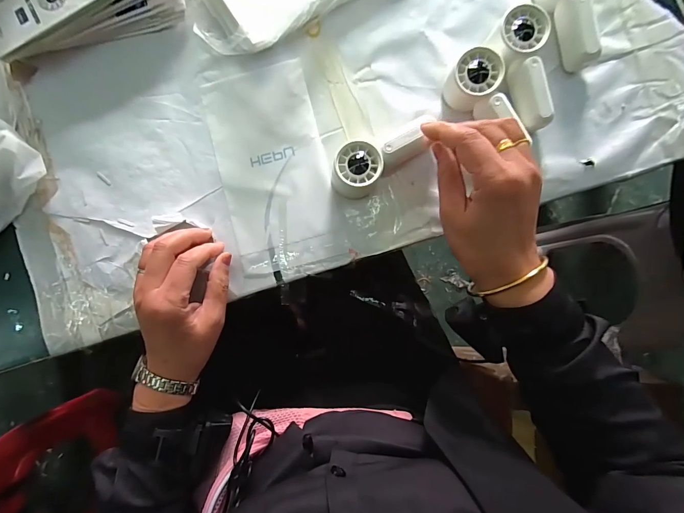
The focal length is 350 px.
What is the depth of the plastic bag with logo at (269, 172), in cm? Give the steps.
Edges: (256, 59), (305, 275)
Physical span ≈ 23.0 cm
Apparent span = √((305 - 256)² + (275 - 59)²) = 221 px
Depth = focal length × physical span / apparent span = 350 × 23.0 / 221 = 36.4 cm
